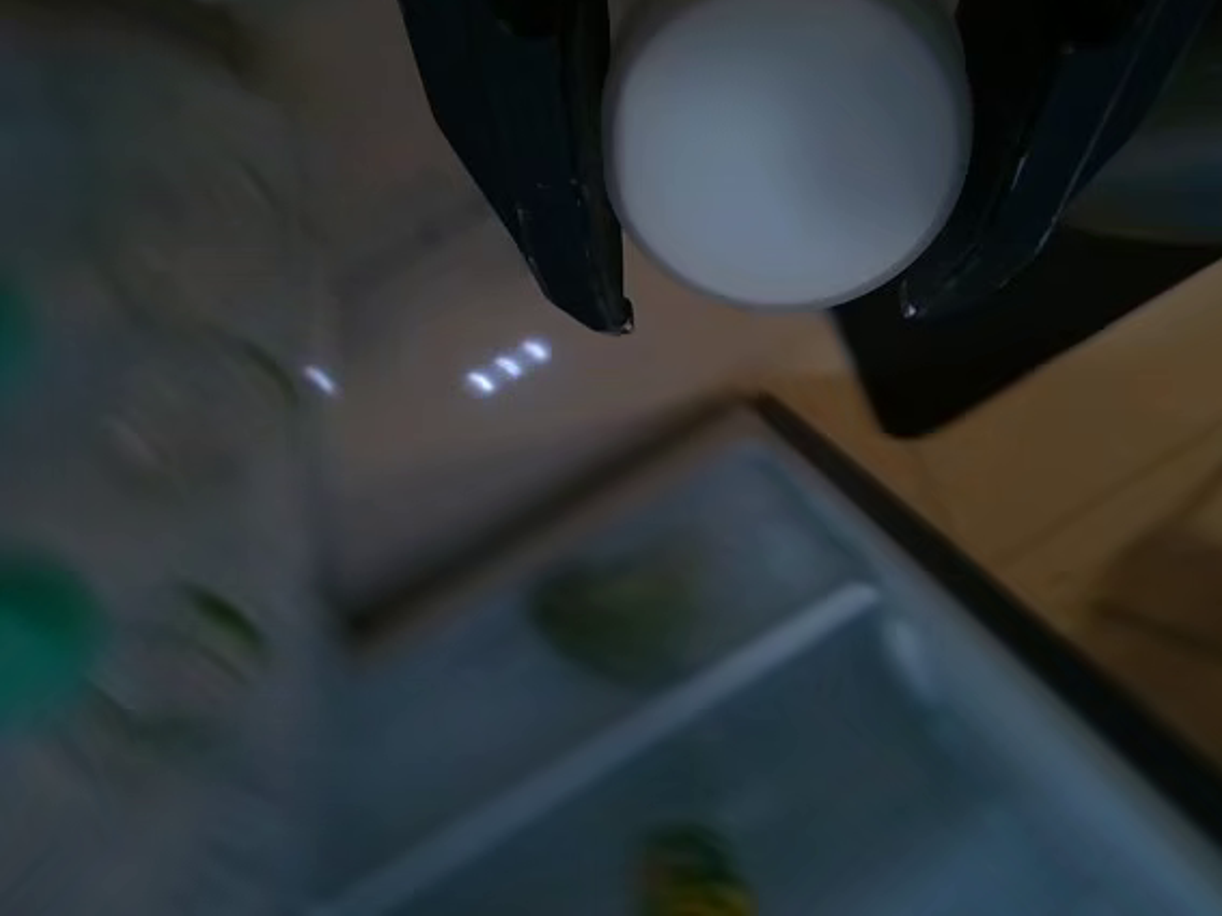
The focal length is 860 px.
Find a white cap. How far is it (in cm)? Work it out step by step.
Location: (787, 139)
Edge pixels: (606, 139), (968, 139)
Apparent size = 968 − 606 = 362 px
Physical size ≈ 3.2 cm
Distance from the camera = focal length × physical size / apparent size = 860 × 3.2 / 362 = 7.6 cm
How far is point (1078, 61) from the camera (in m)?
0.068
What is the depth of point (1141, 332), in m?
0.856
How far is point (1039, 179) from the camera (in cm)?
7.8
